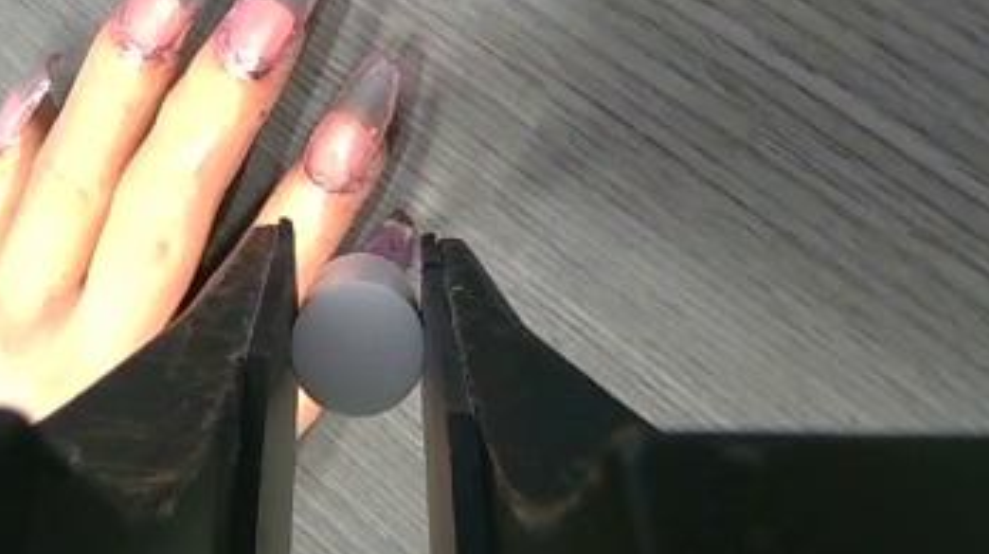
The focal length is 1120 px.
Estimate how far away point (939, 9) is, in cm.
12.2
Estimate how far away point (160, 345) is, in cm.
9.9
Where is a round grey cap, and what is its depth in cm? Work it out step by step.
Pixel: (356, 350)
Endpoints: (358, 254), (358, 416)
Size in the image = 416 - 254 = 162 px
Actual size ≈ 1.9 cm
Depth = focal length × actual size / size in the image = 1120 × 1.9 / 162 = 13.1 cm
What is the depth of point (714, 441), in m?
0.034
